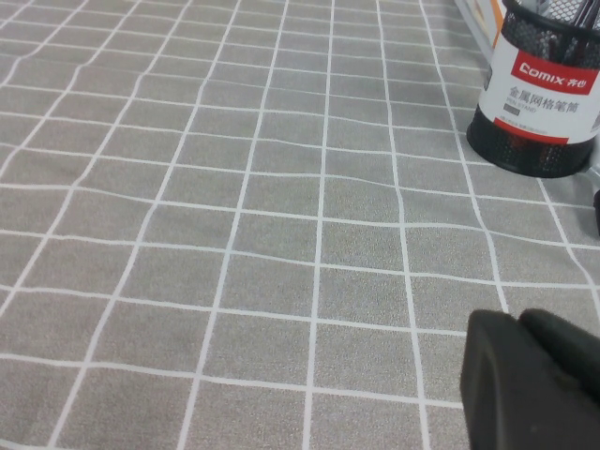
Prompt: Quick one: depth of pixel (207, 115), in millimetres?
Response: 423

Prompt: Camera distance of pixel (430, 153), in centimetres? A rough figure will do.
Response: 40

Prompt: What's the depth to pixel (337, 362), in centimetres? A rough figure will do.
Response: 26

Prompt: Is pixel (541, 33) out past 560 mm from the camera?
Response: no

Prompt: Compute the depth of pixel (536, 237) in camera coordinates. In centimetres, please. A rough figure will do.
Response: 34

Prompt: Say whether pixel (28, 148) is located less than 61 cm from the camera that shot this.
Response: yes

